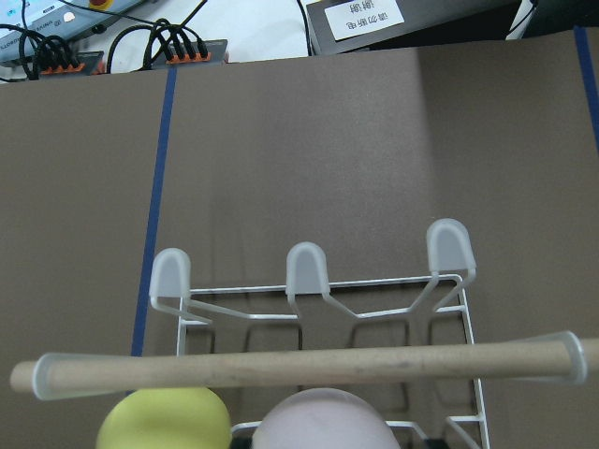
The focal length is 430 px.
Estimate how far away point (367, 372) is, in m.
0.17
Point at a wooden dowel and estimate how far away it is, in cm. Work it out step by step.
Position in the image: (517, 359)
Edges: (48, 377), (569, 357)
Apparent size = √((569 − 48)² + (377 − 357)²) = 521 px
Real size ≈ 21.3 cm
Distance from the camera = focal length × real size / apparent size = 430 × 21.3 / 521 = 17.6 cm
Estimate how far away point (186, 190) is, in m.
0.41
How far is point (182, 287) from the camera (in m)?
0.21
